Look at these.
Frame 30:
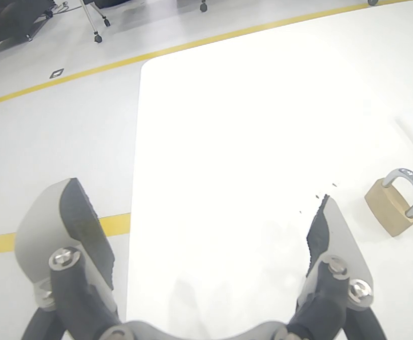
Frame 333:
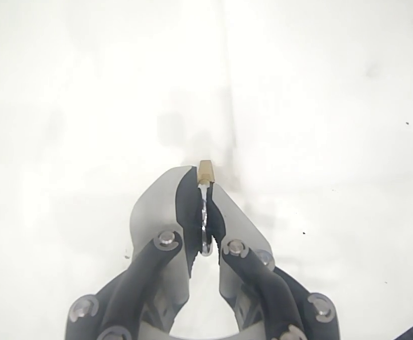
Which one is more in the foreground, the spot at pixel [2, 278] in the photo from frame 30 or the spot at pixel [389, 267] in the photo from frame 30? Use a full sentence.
From the camera's viewpoint, the closer of the spot at pixel [2, 278] in the photo from frame 30 and the spot at pixel [389, 267] in the photo from frame 30 is the spot at pixel [389, 267] in the photo from frame 30.

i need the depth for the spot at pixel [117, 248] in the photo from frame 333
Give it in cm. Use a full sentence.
The z-distance from the camera to the spot at pixel [117, 248] in the photo from frame 333 is 17.9 cm.

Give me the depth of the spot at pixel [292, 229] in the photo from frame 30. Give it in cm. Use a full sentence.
The distance from the camera to the spot at pixel [292, 229] in the photo from frame 30 is 22.5 cm.

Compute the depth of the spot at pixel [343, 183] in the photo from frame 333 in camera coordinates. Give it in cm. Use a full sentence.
In camera coordinates, the spot at pixel [343, 183] in the photo from frame 333 has a depth of 17.3 cm.

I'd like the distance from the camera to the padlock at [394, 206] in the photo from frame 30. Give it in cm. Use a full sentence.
The z-distance from the camera to the padlock at [394, 206] in the photo from frame 30 is 20.7 cm.

